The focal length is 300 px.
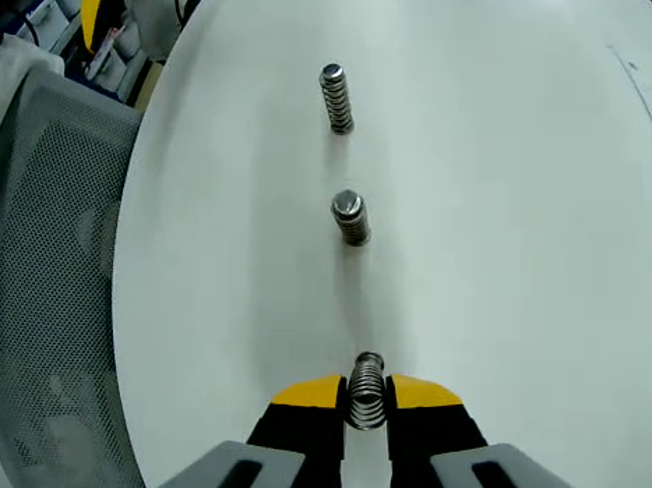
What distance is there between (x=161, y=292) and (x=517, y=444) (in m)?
0.279

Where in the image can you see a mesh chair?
(42, 313)

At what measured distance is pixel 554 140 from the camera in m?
0.171

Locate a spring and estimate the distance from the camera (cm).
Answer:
[366, 385], 10.7 cm

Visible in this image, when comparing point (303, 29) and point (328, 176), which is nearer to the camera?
point (328, 176)

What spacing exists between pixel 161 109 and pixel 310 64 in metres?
0.156

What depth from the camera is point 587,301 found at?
0.144m

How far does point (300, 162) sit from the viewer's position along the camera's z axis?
0.200 m

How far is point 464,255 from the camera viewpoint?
0.168 meters

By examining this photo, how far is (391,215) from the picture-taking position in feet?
0.595

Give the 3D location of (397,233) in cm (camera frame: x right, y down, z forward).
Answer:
(4.4, -0.6, 17.9)

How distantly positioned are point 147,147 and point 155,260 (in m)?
0.112

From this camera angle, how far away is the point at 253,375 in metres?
0.176

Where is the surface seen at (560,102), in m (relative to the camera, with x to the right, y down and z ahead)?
(0.201, -0.127, 0.175)

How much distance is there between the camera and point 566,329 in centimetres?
14.4

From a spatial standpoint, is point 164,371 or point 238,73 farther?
point 238,73

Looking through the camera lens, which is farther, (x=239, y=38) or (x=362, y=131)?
(x=239, y=38)

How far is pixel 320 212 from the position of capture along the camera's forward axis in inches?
7.47

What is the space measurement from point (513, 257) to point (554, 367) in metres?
0.085
